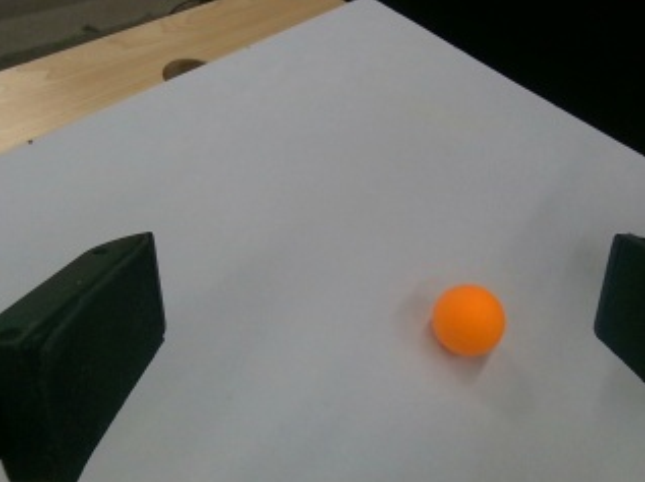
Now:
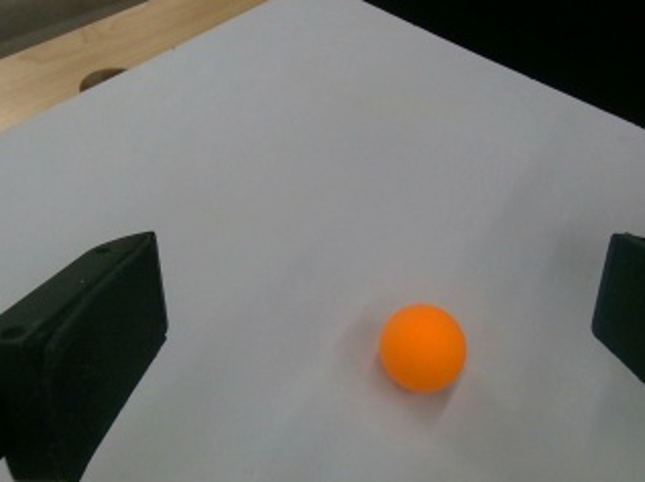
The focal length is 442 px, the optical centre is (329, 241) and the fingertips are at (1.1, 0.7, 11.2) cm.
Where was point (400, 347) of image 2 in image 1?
[451, 317]
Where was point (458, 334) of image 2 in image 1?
[500, 309]
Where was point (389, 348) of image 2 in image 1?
[441, 318]
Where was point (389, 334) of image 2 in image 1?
[441, 306]
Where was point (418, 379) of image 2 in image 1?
[464, 344]
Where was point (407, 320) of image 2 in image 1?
[457, 296]
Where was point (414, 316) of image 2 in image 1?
[462, 293]
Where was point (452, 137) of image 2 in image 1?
[488, 151]
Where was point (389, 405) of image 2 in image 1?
[437, 365]
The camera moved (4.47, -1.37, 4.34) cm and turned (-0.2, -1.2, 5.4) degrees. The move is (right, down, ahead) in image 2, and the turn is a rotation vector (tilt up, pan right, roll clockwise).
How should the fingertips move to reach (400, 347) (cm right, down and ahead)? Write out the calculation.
In image 1: (451, 317)
Lens distortion: small
With the camera's turn undone = (451, 317) rotated by (0.2, 1.2, -5.4) degrees = (468, 304)
Parallax in x = 468 - 400 = 68 px
Pixels from centre = 468 - 329 = 139 px
Depth = (focal length * move right - pixels from centre * move ahead) / parallax = (442 * 4.47 - 139 * 4.34) / 68 = (1975.74 - 603.26) / 68 = 1372.48 / 68 = 20.2 cm
Right of the camera = (x - centre x) * depth / focal length = (400 - 329) * 20.2 / 442 = 3.2 cm
Down from the camera = (y - centre y) * depth / focal length = (347 - 241) * 20.2 / 442 = 4.8 cm
Offset = (right, down, depth) - fingertips = (3.2, 4.8, 20.2) - (1.1, 0.7, 11.2) = (2.1, 4.1, 9.0) cm
Is that point where the fingertips would close? no
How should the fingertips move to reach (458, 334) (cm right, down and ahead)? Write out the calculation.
In image 1: (500, 309)
Lens distortion: small
With the camera's turn undone = (500, 309) rotated by (0.2, 1.2, -5.4) degrees = (516, 291)
Parallax in x = 516 - 458 = 58 px
Pixels from centre = 516 - 329 = 187 px
Depth = (focal length * move right - pixels from centre * move ahead) / parallax = (442 * 4.47 - 187 * 4.34) / 58 = (1975.74 - 811.58) / 58 = 1164.16 / 58 = 20.1 cm
Right of the camera = (x - centre x) * depth / focal length = (458 - 329) * 20.1 / 442 = 5.9 cm
Down from the camera = (y - centre y) * depth / focal length = (334 - 241) * 20.1 / 442 = 4.2 cm
Offset = (right, down, depth) - fingertips = (5.9, 4.2, 20.1) - (1.1, 0.7, 11.2) = (4.8, 3.5, 8.9) cm
Is that point where the fingertips would close? no
